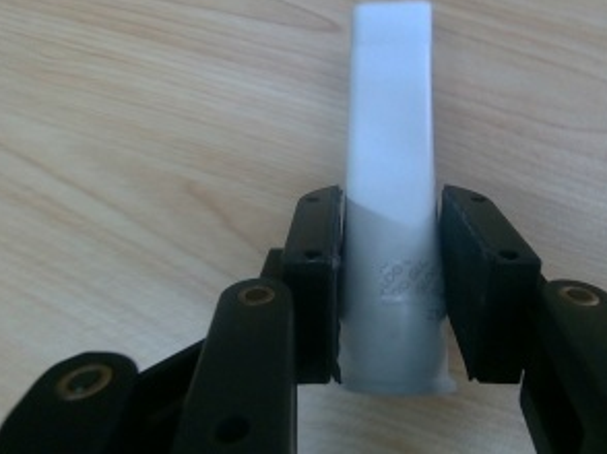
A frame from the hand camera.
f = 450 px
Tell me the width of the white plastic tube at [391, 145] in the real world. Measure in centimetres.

about 1.9 cm

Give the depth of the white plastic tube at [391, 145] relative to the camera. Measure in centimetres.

about 9.8 cm

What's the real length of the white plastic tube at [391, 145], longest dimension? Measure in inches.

about 3.4 in

